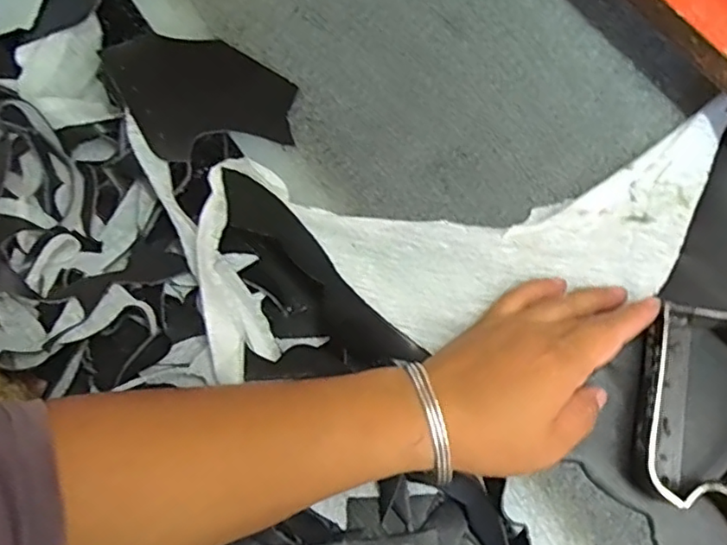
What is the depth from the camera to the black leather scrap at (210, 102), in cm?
43.0
